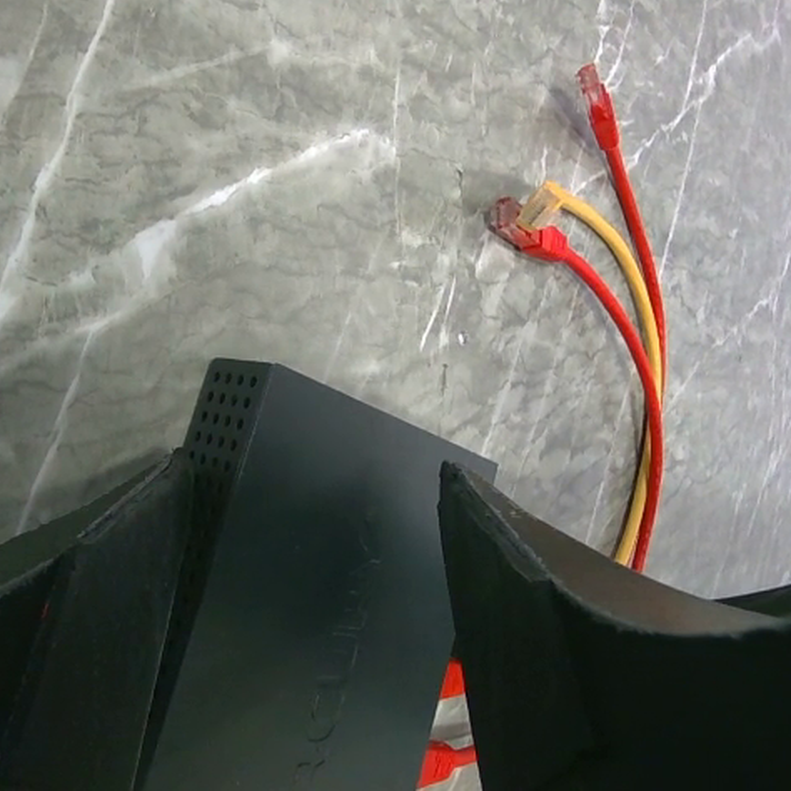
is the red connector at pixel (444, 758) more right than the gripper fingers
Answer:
Yes
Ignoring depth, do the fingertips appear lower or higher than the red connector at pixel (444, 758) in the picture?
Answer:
Higher
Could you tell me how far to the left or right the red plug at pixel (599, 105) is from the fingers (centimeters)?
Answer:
Right by 11.5cm
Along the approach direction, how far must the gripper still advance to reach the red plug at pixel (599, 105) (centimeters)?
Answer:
19.4cm
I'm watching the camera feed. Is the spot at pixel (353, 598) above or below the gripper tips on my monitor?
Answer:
Below
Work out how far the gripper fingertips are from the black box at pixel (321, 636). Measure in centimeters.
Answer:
4.4cm
